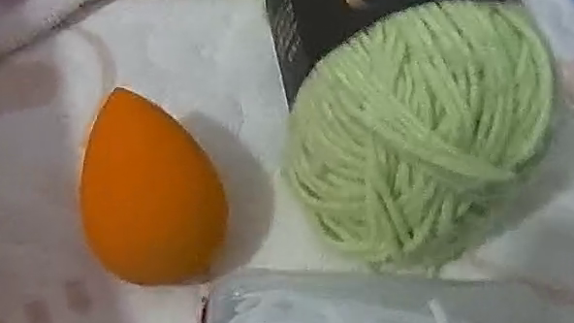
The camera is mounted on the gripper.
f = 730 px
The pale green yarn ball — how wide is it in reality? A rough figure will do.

7 centimetres

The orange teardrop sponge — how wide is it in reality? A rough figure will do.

4 centimetres

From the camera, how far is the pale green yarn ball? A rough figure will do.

16 centimetres

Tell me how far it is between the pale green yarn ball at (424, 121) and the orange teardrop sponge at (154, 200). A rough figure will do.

7 centimetres

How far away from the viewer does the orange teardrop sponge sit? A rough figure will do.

17 centimetres

